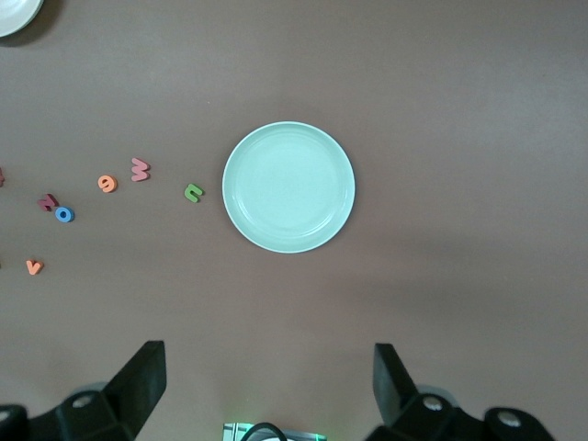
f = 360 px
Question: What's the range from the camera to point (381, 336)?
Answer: About 609 mm.

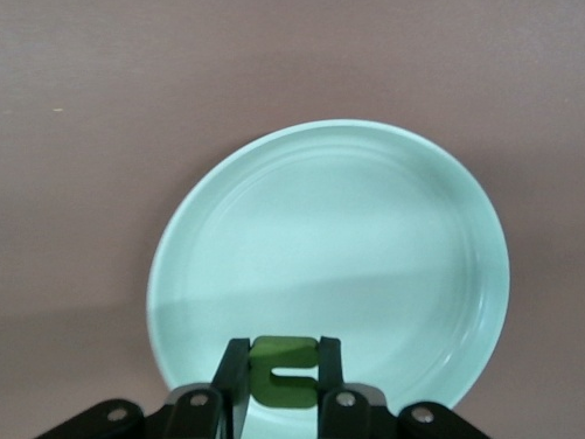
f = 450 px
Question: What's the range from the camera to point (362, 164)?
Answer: About 243 mm.

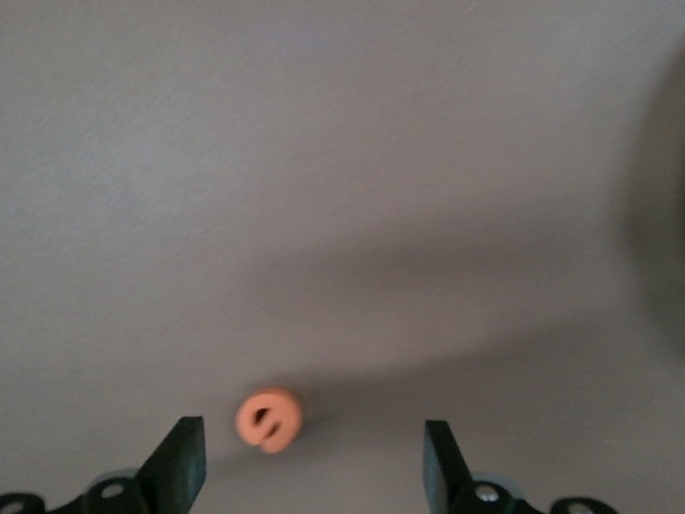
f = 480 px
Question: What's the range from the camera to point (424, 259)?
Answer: About 207 mm.

